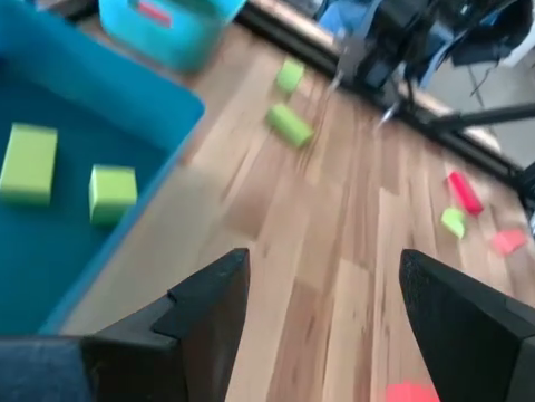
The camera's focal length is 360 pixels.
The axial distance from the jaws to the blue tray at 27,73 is 24.5 cm.
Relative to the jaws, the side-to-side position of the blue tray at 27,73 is 25.5 cm left.
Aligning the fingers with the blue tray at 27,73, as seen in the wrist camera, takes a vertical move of 5.7 cm up.
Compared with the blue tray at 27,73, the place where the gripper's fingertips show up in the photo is lower.
